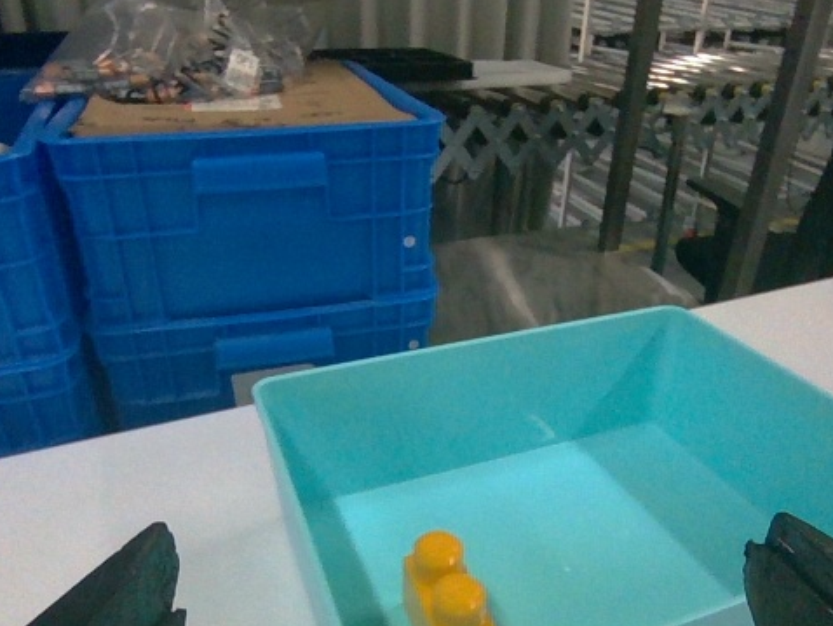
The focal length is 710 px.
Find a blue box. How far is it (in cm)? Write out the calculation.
Position in the image: (251, 220)
Opposite edges: (74, 218), (429, 176)
Span in the image = sqrt((429 - 74)**2 + (218 - 176)**2) = 357 px
Real span ~ 29.2 cm
Distance from the camera = focal length * real span / span in the image = 710 * 29.2 / 357 = 58.1 cm
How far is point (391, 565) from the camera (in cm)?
42.4
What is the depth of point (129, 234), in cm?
56.2
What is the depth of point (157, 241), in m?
0.57
